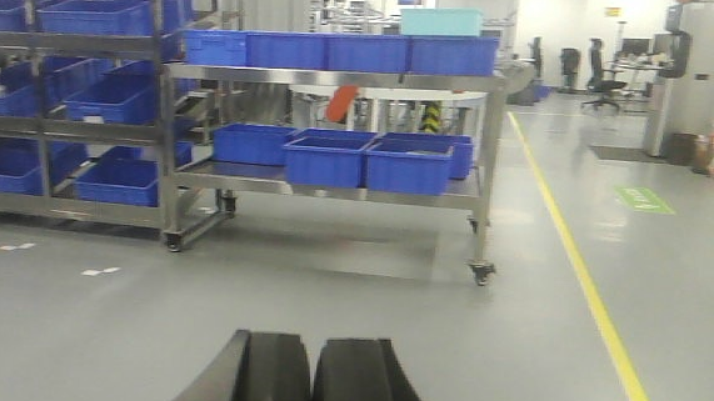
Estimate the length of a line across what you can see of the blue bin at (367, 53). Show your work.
True size ≈ 14.2 cm
Endpoints: (367, 70), (368, 35)
Size in the image = √((368 − 367)² + (70 − 35)²) = 35 px
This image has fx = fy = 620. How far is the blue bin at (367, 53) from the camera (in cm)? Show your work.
Depth = focal length × true size ÷ size in the image = 620 × 14.2 ÷ 35 = 251.5 cm
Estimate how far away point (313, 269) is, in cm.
274.2
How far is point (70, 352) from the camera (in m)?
2.04
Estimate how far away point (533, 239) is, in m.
3.19
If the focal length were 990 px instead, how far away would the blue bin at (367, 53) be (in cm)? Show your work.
Depth = focal length × true size ÷ size in the image = 990 × 14.2 ÷ 35 = 401.7 cm
